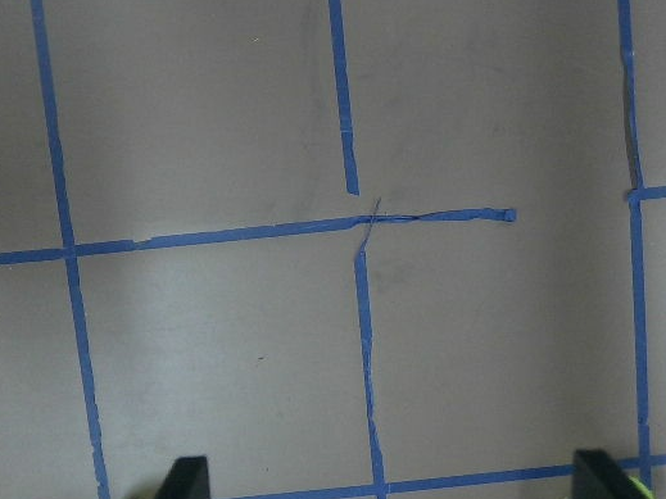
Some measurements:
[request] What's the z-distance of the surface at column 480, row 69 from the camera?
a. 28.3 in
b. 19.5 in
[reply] b
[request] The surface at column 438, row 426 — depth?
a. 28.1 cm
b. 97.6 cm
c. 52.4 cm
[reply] c
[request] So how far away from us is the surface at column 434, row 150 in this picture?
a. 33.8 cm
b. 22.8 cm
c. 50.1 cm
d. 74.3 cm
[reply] c
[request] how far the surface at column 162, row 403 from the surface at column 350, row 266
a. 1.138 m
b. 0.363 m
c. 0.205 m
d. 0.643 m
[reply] c
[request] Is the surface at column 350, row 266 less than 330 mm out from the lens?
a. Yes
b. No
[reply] b
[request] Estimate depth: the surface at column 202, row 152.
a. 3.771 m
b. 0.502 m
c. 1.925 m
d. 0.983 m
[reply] b
